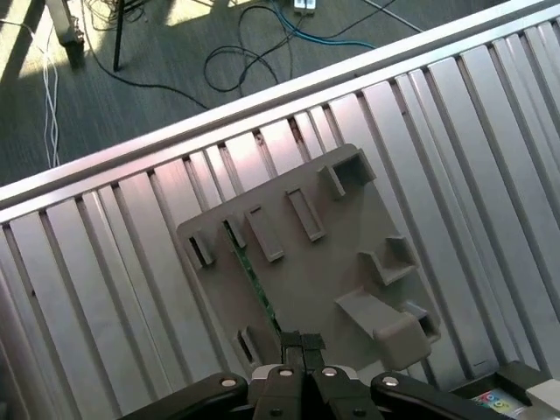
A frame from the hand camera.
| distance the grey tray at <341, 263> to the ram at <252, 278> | 94 millimeters. |
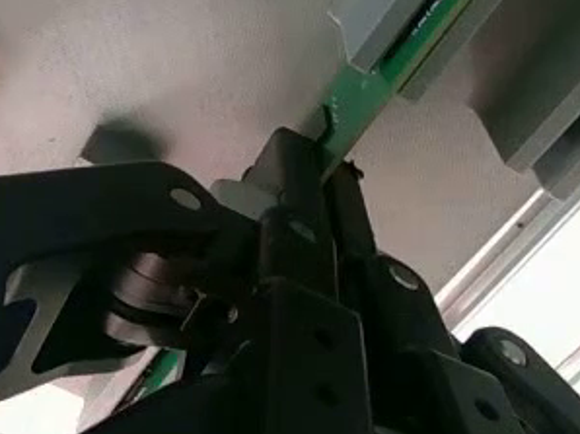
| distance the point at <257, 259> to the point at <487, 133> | 66 millimeters. |
